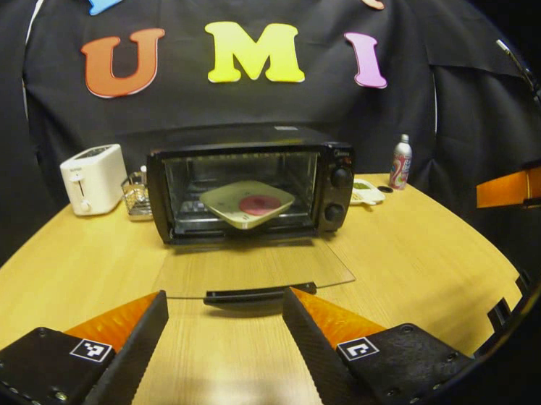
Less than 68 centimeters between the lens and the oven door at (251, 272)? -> Yes
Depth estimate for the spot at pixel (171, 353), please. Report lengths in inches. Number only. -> 7.2
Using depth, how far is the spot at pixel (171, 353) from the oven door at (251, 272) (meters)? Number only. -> 0.172
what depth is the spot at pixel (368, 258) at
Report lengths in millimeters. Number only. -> 351
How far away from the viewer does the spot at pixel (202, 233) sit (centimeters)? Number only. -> 35.5
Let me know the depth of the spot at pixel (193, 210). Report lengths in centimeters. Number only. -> 38.6
